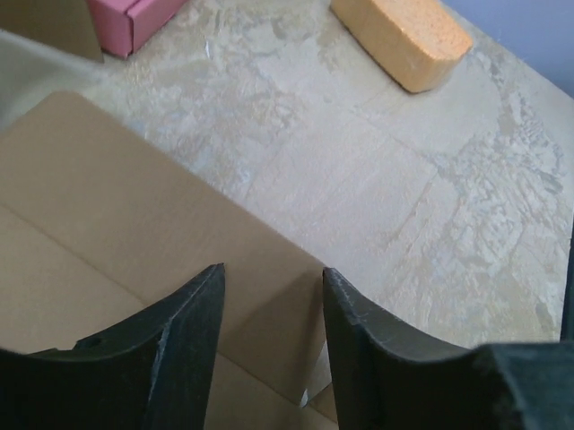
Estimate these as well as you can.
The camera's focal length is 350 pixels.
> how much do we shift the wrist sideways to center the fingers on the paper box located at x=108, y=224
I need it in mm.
left 71 millimetres
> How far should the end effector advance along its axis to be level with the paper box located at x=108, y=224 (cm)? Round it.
approximately 2 centimetres
